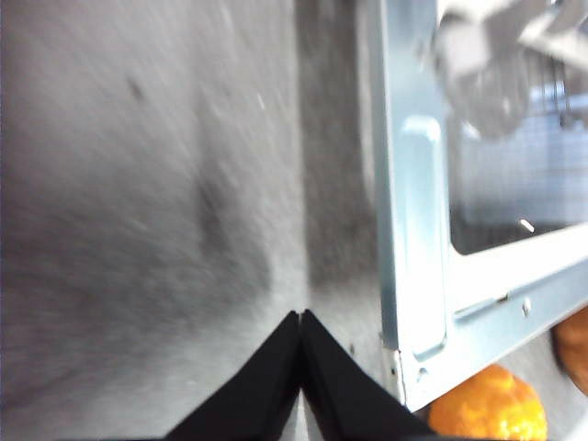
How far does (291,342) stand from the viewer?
0.331ft

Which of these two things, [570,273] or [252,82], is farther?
[570,273]

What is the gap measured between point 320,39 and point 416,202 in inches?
3.07

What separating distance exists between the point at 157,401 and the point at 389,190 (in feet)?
0.291

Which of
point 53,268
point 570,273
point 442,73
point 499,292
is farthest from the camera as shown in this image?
point 570,273

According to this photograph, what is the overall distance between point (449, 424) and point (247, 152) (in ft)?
0.458

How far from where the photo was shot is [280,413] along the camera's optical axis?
0.290ft

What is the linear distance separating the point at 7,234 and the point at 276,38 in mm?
103

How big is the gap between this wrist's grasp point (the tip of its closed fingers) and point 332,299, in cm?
4.1

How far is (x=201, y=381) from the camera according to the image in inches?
5.03

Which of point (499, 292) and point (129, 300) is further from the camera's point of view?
point (499, 292)

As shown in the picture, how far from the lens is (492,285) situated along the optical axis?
163 millimetres

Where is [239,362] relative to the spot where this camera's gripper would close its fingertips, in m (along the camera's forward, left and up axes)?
(0.013, 0.021, -0.016)

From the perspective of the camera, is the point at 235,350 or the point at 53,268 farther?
the point at 235,350

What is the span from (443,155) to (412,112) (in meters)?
0.020

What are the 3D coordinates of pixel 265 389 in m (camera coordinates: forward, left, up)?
(0.081, 0.007, -0.032)

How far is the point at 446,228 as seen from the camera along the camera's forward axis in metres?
0.136

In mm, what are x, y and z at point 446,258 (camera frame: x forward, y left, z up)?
(136, -47, -12)

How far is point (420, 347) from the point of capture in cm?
12.6

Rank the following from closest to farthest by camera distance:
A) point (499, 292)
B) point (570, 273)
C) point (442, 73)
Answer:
1. point (442, 73)
2. point (499, 292)
3. point (570, 273)

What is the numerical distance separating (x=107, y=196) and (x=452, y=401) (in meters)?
0.159

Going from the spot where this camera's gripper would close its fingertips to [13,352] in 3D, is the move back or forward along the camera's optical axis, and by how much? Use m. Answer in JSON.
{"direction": "back", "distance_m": 0.026}

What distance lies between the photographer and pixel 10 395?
3.82 inches

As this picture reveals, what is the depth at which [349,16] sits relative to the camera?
171 mm

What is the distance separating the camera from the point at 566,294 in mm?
205

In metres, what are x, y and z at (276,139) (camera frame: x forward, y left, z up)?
(0.147, 0.009, 0.029)

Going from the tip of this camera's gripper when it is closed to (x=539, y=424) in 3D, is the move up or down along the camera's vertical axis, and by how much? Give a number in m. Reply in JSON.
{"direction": "down", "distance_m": 0.056}
